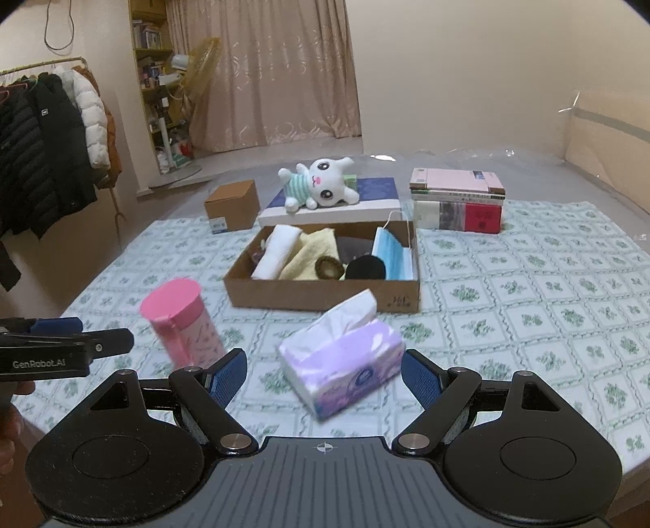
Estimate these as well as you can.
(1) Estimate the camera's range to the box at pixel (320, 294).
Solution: Close to 483 mm.
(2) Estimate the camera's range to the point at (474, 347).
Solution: Close to 396 mm.
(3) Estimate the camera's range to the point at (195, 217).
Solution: Close to 976 mm.
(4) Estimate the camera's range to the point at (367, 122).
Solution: Close to 1368 mm.
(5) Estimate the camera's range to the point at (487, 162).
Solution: Close to 1173 mm.
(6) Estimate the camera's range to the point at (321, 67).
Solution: Close to 1781 mm.
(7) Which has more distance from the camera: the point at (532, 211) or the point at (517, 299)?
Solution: It's the point at (532, 211).
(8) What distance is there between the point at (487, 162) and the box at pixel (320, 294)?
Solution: Estimated: 1168 mm.
